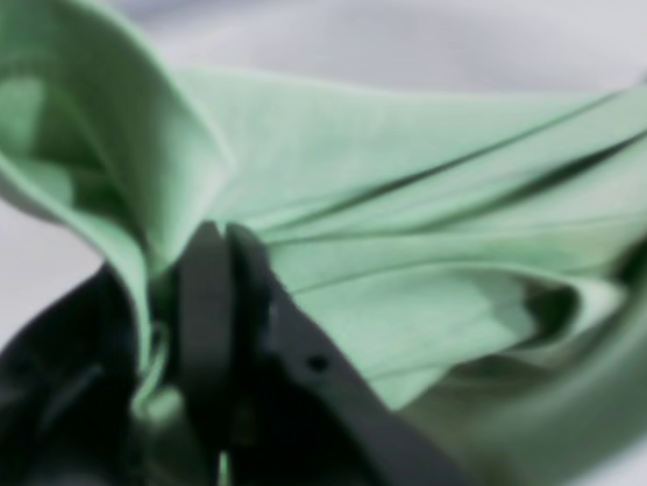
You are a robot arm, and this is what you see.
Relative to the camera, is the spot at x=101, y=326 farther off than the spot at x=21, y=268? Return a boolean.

false

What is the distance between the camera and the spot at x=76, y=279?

44.2 cm

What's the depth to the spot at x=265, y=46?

55.4 cm

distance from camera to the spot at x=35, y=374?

7.8 cm

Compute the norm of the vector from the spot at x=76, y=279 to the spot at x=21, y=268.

4.8 cm

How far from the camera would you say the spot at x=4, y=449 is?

6.5 cm

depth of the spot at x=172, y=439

9.2 cm

